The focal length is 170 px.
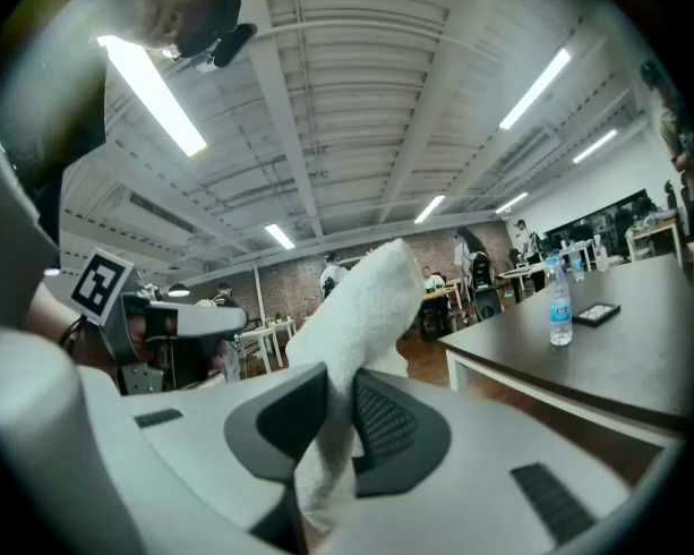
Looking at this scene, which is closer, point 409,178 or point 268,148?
point 268,148

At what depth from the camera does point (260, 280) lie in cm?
433.1

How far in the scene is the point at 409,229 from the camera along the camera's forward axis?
464.1cm

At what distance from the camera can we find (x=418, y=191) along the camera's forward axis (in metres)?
3.600

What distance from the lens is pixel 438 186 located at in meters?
3.487

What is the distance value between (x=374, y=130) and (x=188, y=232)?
3398 millimetres

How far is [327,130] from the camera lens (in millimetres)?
1692

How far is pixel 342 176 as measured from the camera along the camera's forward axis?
262.5 centimetres

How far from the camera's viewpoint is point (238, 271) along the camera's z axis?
4285 mm

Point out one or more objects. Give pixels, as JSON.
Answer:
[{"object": "cloth", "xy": [360, 317]}]

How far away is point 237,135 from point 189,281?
4810 millimetres

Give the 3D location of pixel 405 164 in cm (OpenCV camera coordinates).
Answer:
(89.2, -169.2, 222.9)

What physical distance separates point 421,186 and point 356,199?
152.8 centimetres

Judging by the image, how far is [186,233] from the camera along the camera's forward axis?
2.300 metres

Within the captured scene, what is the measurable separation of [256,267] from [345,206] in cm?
286.1

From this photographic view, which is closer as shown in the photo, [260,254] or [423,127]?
[423,127]

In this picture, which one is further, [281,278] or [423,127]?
[281,278]

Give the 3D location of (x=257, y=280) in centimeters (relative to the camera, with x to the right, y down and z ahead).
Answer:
(-242.0, 7.8, 429.8)
